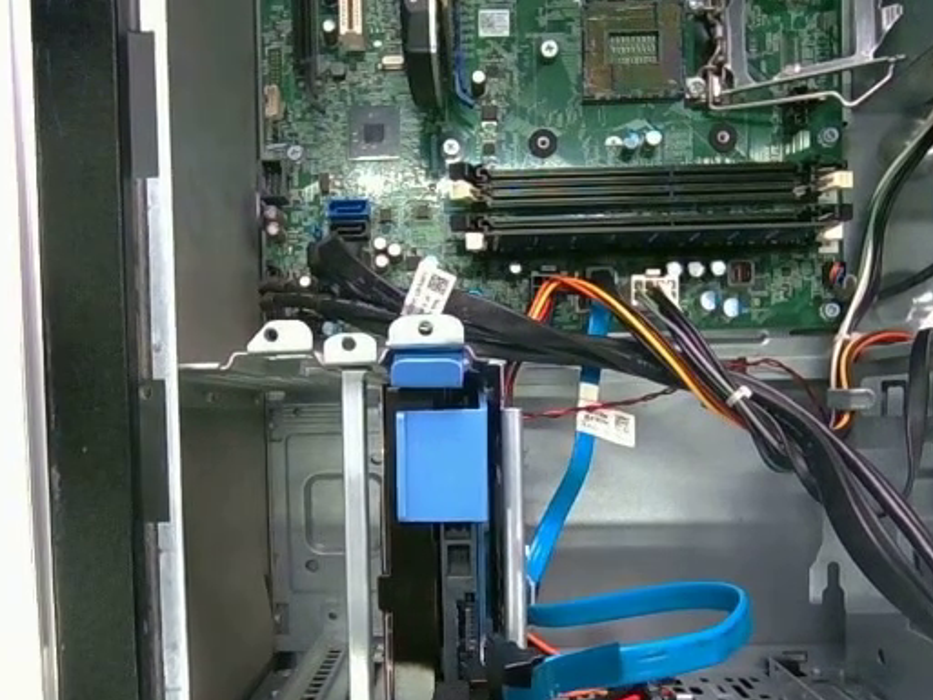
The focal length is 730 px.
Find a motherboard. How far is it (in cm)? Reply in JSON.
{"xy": [513, 139], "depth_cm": 30.5}
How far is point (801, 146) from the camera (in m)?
0.300
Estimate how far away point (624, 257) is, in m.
0.298
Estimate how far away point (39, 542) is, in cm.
33.9
